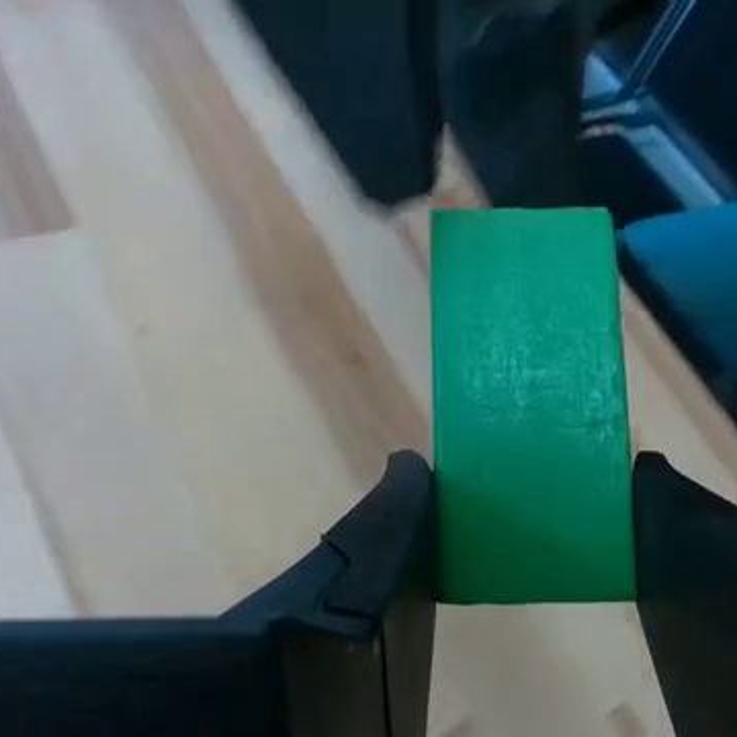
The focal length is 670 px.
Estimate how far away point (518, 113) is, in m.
0.139
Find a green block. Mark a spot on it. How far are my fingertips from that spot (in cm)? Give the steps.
Where the fingertips would meet: at (528, 491), depth ≈ 11.0 cm
Green block: at (531, 406), depth ≈ 10.0 cm
Forward = object depth - fingertip depth = 10.0 - 11.0 = -1.0 cm
Right of the fingertips ≈ 0.0 cm
Down from the fingertips ≈ -1.4 cm
Total distance = sqrt(forward^2 + right^2 + down^2) = sqrt((-1.0)^2 + 0.0^2 + (-1.4)^2) = 1.7 cm
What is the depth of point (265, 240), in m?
0.282
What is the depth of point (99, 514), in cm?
20.5
